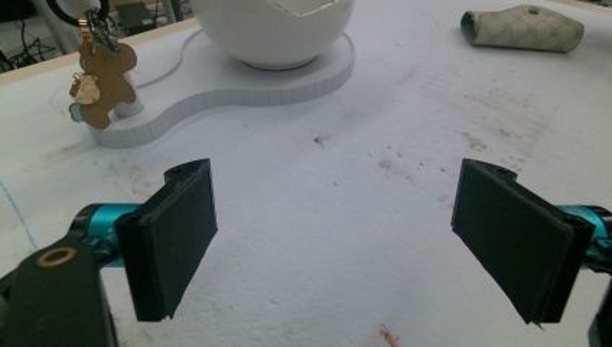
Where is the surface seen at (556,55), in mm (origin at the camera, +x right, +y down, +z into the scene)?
(279, -131, 347)

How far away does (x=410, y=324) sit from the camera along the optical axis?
0.142m

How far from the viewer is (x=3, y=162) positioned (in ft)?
0.691

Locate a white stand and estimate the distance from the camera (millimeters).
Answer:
(217, 87), 255 millimeters

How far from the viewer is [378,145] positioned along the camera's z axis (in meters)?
0.230

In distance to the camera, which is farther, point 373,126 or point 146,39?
point 146,39

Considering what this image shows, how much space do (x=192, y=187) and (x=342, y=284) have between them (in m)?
0.098

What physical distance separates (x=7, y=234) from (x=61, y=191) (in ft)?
0.111

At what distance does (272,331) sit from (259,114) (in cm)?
16.6

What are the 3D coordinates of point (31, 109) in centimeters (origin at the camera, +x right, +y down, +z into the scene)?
(-22.5, -5.3, 25.4)

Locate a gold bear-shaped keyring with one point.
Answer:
(101, 83)

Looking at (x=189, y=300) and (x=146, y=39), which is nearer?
(x=189, y=300)

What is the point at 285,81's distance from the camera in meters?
0.264

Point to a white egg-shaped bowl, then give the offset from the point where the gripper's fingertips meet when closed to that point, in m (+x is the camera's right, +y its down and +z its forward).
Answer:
[274, 28], offset (-0.032, -0.112, 0.111)

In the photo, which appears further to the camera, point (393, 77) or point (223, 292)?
point (393, 77)

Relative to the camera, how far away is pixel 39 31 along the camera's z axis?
5.816 ft

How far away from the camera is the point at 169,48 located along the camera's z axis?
0.310 metres

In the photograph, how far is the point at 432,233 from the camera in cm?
17.7

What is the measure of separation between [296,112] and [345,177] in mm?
80

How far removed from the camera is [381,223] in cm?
18.1
